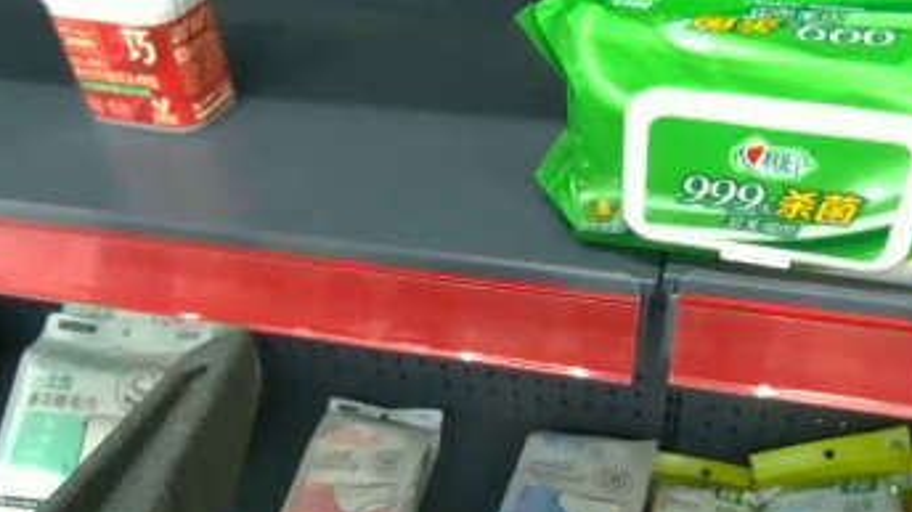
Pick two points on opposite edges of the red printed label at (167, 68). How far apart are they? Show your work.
Physical span ≈ 8.4 cm
Edges: (78, 76), (225, 63)
Apparent span = √((225 − 78)² + (76 − 63)²) = 148 px
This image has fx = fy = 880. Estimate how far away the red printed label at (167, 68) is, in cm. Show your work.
Distance from the camera = focal length × physical span ÷ apparent span = 880 × 8.4 ÷ 148 = 49.9 cm
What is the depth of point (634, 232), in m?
0.388
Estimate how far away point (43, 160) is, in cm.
49.5
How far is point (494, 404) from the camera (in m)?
0.913
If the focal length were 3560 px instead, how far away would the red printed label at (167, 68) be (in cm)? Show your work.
Distance from the camera = focal length × physical span ÷ apparent span = 3560 × 8.4 ÷ 148 = 202.1 cm
